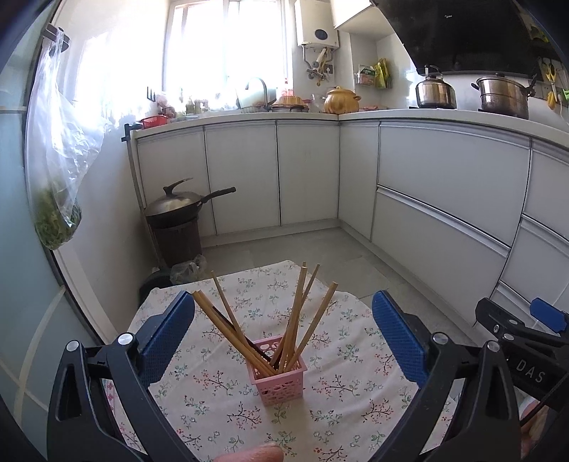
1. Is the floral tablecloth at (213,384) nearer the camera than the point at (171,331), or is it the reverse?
That would be the point at (171,331).
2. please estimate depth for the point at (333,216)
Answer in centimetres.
149.3 cm, roughly.
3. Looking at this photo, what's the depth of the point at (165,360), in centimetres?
Estimated at 7.4 cm.
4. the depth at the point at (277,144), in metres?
It's 1.188 m away.
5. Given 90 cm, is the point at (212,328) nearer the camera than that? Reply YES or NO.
YES
